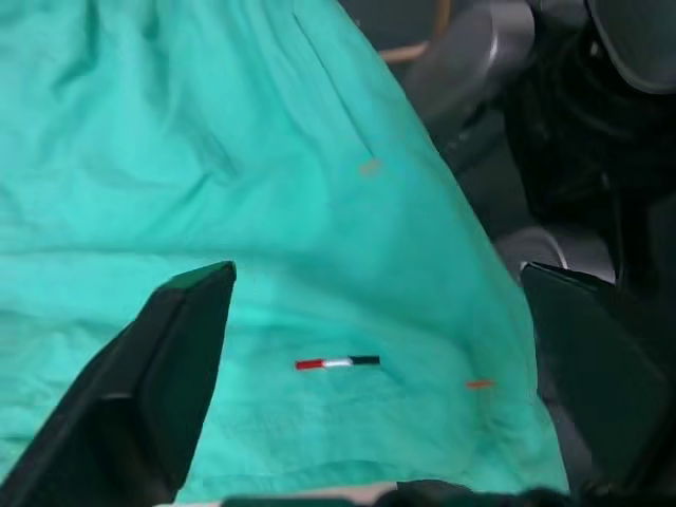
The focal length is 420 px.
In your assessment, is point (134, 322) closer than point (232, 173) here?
Yes

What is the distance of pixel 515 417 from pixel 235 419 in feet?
0.378

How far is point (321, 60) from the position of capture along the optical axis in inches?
8.77

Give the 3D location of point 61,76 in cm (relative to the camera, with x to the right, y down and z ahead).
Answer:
(-16.6, -10.7, 24.8)

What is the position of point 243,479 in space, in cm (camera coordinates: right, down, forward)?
(-4.0, 9.7, 17.6)

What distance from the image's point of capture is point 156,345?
0.066 m

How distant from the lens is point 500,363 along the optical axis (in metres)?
0.167

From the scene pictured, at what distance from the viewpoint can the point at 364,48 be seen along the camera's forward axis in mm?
229

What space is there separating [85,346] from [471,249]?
0.192 meters

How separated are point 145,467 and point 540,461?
5.95 inches

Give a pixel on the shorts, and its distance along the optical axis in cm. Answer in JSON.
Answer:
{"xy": [254, 211], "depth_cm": 21.5}

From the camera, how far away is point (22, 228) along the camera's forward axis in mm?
224

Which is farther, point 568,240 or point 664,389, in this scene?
point 568,240

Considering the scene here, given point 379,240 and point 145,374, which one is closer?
point 145,374

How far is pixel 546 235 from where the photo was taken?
1.073 feet

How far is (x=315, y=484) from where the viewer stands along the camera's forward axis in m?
0.174

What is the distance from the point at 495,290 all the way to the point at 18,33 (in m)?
0.311

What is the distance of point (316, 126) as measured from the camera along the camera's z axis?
0.217 metres
